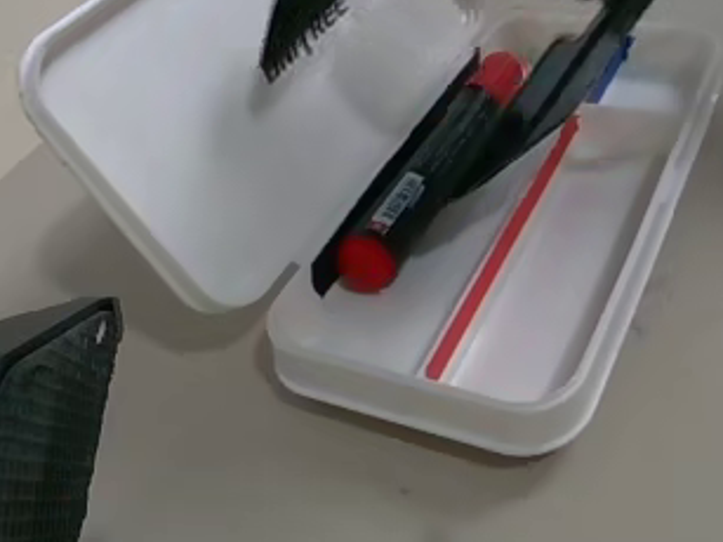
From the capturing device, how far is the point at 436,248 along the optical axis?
0.268 meters

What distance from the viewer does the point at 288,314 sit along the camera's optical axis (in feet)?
0.808

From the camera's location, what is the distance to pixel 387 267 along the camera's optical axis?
250mm

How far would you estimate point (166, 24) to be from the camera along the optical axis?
23.7 cm

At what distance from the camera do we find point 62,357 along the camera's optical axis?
87 mm

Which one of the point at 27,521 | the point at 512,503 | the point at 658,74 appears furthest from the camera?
the point at 658,74

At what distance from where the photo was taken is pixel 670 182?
0.884 ft

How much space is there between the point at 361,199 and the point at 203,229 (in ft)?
0.160

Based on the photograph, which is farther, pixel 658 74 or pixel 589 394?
pixel 658 74

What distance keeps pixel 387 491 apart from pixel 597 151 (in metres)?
0.140

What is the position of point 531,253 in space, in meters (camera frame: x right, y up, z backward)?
(0.048, 0.005, -0.264)

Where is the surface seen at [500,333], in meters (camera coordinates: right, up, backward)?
(0.036, -0.016, -0.242)

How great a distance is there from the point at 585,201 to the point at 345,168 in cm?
7.3

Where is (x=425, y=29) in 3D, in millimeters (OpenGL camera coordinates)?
(21, 80, -309)

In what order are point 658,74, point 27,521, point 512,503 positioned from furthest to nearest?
1. point 658,74
2. point 512,503
3. point 27,521

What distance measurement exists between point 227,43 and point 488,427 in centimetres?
12.3

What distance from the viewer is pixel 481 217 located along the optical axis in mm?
275

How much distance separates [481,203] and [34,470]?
0.214m

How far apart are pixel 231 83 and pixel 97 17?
0.041 meters

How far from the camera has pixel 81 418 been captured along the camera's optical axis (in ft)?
0.301

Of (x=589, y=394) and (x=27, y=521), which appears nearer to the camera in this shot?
(x=27, y=521)

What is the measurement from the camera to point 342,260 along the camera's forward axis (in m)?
0.254

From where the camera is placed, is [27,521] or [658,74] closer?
[27,521]
